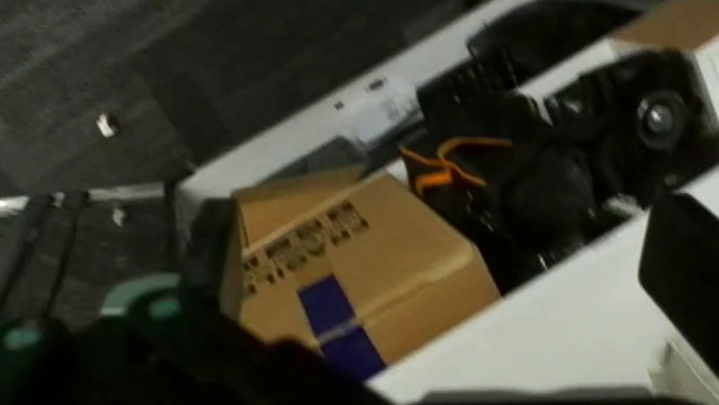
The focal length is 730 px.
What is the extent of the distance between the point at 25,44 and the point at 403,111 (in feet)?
2.75

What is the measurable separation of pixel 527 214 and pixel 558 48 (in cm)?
54.4

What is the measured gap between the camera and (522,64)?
1336mm

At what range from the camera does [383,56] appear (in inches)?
68.27

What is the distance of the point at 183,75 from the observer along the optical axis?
5.413ft

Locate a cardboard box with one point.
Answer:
(387, 267)

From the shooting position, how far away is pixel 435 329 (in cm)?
77.3

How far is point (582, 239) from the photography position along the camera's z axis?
2.801 ft

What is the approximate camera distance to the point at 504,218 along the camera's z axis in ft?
2.86

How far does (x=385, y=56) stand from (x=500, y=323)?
1.18 metres

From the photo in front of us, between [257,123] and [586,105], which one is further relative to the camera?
[257,123]

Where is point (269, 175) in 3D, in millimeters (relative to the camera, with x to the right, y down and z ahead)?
(-179, -53, 1450)

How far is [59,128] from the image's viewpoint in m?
1.63

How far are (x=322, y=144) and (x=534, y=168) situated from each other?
64.0 cm

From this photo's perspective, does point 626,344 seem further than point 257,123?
No

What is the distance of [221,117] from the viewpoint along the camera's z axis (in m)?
1.69

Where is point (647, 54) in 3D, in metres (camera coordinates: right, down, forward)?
(0.360, -0.185, 0.923)

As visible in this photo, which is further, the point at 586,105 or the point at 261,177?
the point at 261,177
